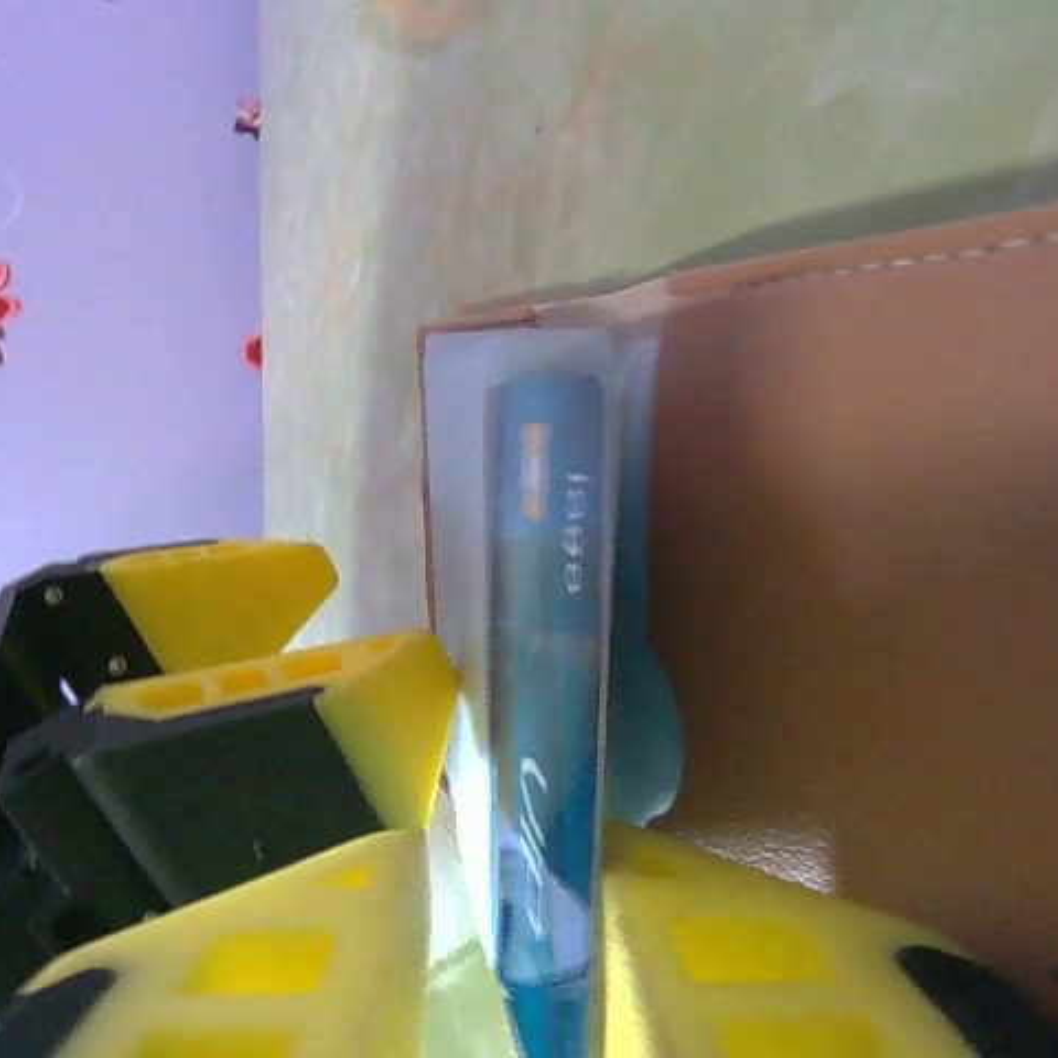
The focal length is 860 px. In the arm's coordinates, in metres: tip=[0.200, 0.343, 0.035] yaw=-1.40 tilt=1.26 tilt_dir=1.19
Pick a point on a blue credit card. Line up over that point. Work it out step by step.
Blue credit card: at (549, 728)
Spot straight below the gripper: (505, 866)
Offset right in the picture: about 0.009 m
Offset up in the picture: about 0.016 m
Picture right, in the arm's axes = (cos(yaw), sin(yaw)) = (cos(-1.40), sin(-1.40)) = (0.170, -0.985)
Picture up, in the arm's axes = (-sin(yaw), cos(yaw)) = (0.985, 0.170)
Move = offset right * picture right + offset up * picture up = 0.009 * (0.170, -0.985) + 0.016 * (0.985, 0.170) = (0.017, -0.006) m
Goal = tip + move = (0.200, 0.343) + (0.017, -0.006) = (0.217, 0.337) m
Length of the move = sqrt(0.017^2 + (-0.006)^2) = 0.018 m
Lined up before the move (within 0.02 m)? 0.018 < 0.02, so yes
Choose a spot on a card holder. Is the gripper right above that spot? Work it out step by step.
Card holder: at (880, 552)
Spot straight below the gripper: (505, 866)
Offset right in the picture: about 0.028 m
Offset up in the picture: about 0.032 m
Picture right, in the arm's axes = (cos(yaw), sin(yaw)) = (cos(-1.40), sin(-1.40)) = (0.170, -0.985)
Picture up, in the arm's axes = (-sin(yaw), cos(yaw)) = (0.985, 0.170)
Move = offset right * picture right + offset up * picture up = 0.028 * (0.170, -0.985) + 0.032 * (0.985, 0.170) = (0.036, -0.022) m
Goal = tip + move = (0.200, 0.343) + (0.036, -0.022) = (0.236, 0.321) m
Length of the move = sqrt(0.036^2 + (-0.022)^2) = 0.042 m
Lined up (within 0.02 m)? 0.042 >= 0.02, so no
